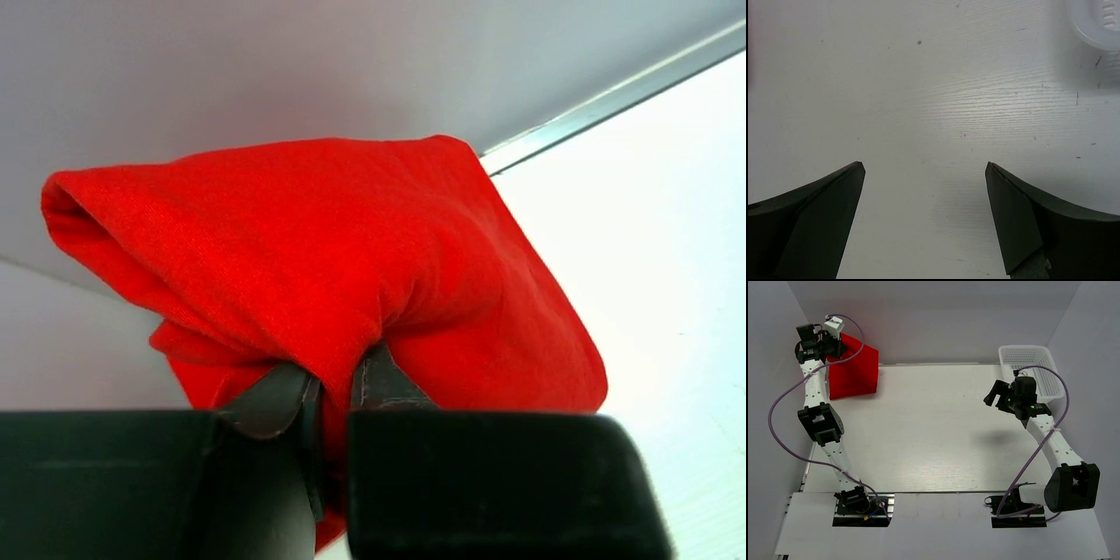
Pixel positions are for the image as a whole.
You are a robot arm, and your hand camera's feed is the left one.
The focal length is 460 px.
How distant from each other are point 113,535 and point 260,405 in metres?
0.05

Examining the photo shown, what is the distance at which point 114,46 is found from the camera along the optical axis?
0.694 feet

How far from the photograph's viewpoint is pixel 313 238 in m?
0.14

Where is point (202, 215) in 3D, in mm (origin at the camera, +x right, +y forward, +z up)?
(-45, 126, 19)

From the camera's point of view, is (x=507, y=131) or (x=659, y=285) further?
(x=507, y=131)

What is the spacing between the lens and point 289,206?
0.14 m

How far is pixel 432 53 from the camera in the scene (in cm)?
30.1

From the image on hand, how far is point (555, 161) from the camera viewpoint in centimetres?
43.5

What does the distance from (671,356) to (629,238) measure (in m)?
0.10

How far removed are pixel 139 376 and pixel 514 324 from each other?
12.64 inches

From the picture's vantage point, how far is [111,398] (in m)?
0.34

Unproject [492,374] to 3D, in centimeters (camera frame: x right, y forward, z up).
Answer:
(5.1, 18.3, -3.6)

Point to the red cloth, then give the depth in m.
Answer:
[349,257], 0.134 m

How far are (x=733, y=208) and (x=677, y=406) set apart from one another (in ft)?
0.59

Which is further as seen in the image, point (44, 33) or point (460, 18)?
point (460, 18)

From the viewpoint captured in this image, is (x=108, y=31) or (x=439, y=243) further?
(x=108, y=31)

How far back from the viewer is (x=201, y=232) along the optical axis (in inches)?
4.73

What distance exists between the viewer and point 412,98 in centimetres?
33.1
